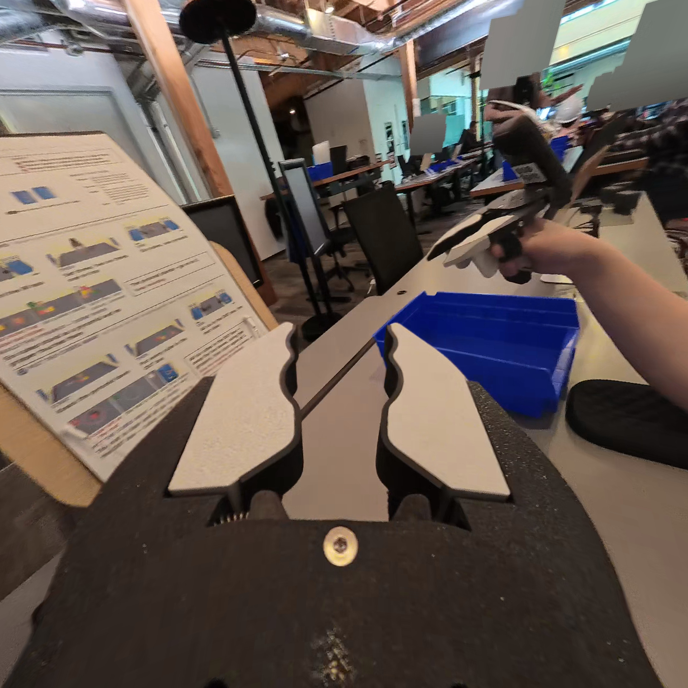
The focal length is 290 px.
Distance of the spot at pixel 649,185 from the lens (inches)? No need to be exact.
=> 54
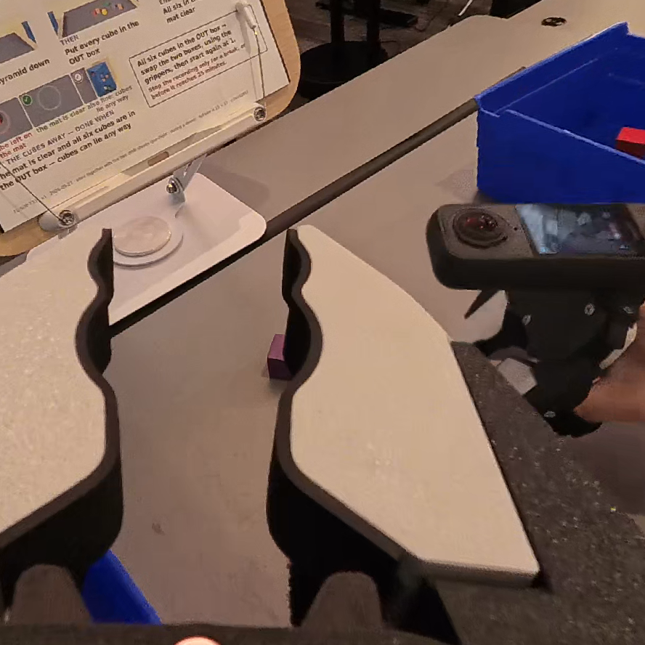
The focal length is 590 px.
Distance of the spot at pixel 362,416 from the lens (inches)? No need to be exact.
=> 3
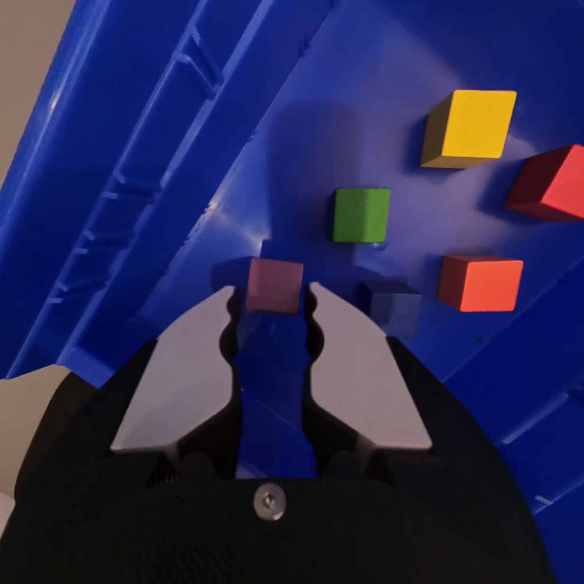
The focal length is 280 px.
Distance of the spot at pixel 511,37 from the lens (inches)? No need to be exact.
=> 6
